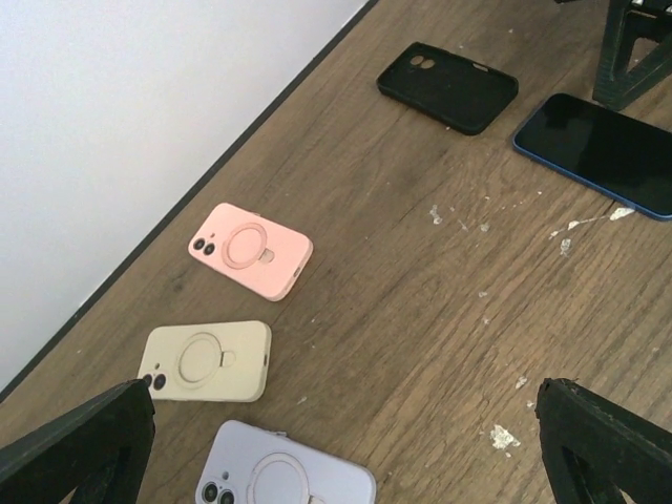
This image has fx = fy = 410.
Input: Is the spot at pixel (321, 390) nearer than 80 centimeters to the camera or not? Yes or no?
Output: Yes.
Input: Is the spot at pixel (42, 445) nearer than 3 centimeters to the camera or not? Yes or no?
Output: No.
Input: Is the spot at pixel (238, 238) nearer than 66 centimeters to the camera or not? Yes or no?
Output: Yes.
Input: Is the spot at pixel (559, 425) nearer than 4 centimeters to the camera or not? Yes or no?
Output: No.
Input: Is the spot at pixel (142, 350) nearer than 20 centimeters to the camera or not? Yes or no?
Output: No.
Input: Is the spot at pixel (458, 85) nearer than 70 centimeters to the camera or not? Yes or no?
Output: Yes.
